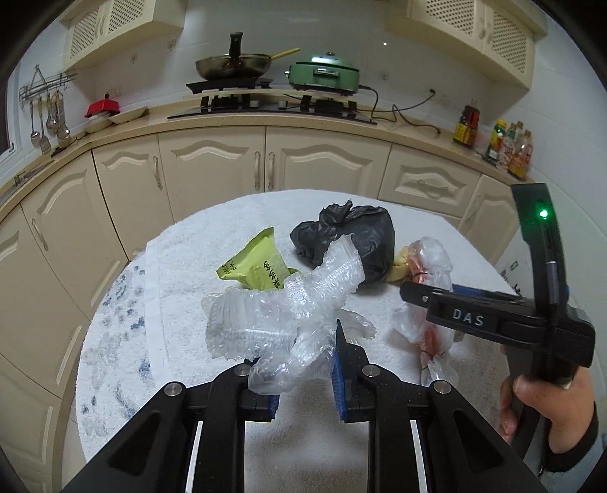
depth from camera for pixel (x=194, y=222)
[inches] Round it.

14 in.

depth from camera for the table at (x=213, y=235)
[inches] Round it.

13 in.

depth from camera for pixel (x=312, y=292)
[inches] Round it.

5 in.

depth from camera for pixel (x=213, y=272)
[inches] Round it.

11 in.

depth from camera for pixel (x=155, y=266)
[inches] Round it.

12 in.

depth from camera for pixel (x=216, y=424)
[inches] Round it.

2 in.

